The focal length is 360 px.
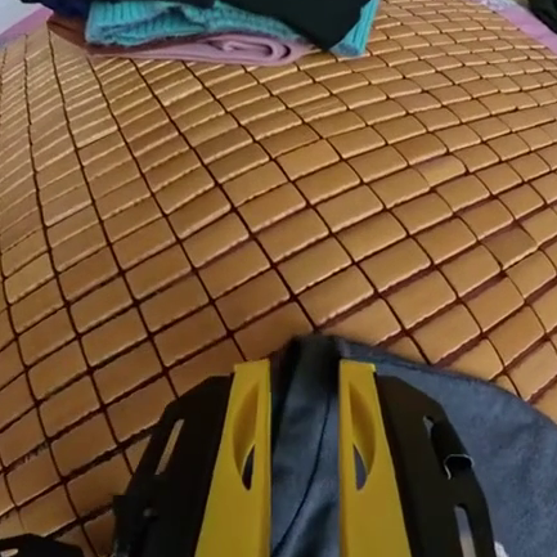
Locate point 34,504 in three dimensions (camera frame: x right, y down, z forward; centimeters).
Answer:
(-12.9, 10.7, 13.6)

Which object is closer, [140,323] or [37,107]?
[140,323]

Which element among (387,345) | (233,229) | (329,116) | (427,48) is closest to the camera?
(387,345)

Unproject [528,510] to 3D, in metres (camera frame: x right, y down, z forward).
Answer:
(0.122, 0.105, 0.124)

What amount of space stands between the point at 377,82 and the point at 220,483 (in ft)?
0.99

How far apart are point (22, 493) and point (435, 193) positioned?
0.29 m

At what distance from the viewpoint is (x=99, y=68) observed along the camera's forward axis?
1.030ft

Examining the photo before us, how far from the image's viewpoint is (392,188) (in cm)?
21.3

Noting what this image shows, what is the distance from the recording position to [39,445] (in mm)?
152

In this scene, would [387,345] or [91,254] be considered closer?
[387,345]

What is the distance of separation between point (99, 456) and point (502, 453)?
0.20m

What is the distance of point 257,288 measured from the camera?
0.606 ft

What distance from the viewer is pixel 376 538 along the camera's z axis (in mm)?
54

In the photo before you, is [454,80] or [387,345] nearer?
[387,345]

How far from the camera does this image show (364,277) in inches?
7.31

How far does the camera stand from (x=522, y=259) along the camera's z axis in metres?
0.19

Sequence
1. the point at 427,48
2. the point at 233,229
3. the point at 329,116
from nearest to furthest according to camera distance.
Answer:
the point at 233,229, the point at 329,116, the point at 427,48

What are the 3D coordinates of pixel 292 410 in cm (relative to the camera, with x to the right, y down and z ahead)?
(0.6, 5.8, 15.3)

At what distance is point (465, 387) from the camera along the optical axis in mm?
153

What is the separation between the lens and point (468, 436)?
0.473 ft

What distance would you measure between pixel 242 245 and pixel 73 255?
4.10 inches

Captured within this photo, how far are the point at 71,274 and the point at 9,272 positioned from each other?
0.05 m

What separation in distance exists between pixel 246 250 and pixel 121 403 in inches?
3.98
